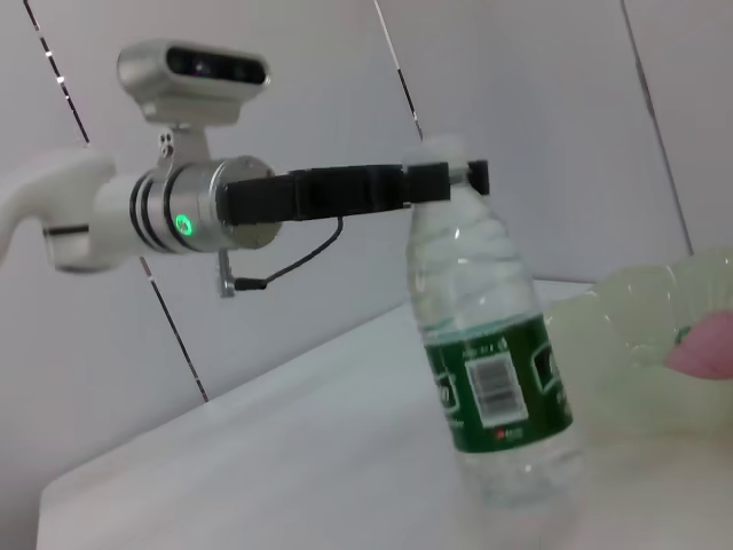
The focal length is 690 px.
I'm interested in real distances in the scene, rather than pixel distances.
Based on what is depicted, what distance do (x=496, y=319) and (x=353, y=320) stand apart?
58.4 cm

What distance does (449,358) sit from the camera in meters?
0.384

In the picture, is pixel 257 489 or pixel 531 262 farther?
pixel 531 262

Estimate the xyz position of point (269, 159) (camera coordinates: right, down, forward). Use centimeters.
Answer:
(-13.2, -14.8, 87.7)

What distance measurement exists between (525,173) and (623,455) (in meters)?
0.419

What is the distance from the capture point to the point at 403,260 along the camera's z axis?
3.175 feet

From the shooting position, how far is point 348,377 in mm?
764

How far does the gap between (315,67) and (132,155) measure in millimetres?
253

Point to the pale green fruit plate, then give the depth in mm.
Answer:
(664,315), 543 mm

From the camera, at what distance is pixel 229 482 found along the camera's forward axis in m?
0.609

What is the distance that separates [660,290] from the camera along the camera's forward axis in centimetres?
55.1

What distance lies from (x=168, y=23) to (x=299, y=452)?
519 millimetres

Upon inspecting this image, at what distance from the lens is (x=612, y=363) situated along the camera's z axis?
1.739 ft

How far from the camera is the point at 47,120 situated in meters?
0.771

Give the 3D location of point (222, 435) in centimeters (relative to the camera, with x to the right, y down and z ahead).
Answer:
(-15.9, 16.7, 72.9)

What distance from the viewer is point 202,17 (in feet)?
2.707

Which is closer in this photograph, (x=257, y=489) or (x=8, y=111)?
(x=257, y=489)

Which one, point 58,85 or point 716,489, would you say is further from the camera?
point 58,85
